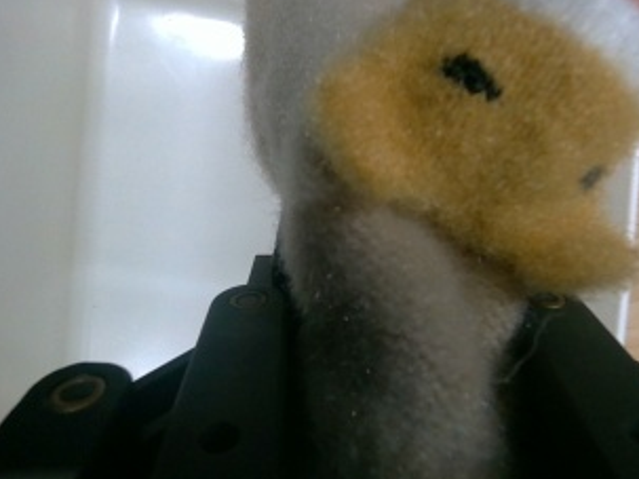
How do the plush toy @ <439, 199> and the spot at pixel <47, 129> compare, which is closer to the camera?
The nearer one is the plush toy @ <439, 199>.
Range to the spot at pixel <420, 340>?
The depth is 6.3 cm.
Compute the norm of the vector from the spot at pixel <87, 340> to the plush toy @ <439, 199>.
Somewhere around 18.5 cm.
